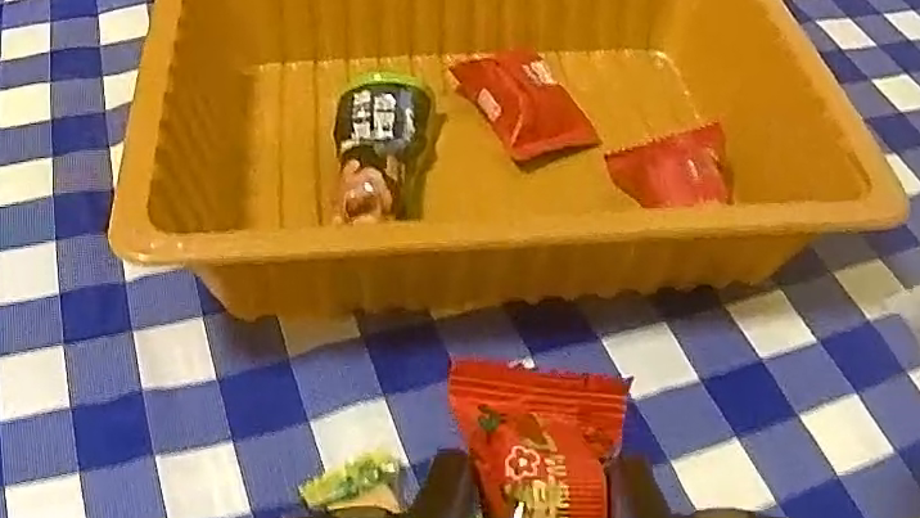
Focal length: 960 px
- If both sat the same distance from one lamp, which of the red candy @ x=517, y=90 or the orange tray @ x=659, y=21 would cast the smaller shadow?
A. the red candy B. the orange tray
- A
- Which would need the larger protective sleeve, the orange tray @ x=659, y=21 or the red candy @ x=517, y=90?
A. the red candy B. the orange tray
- B
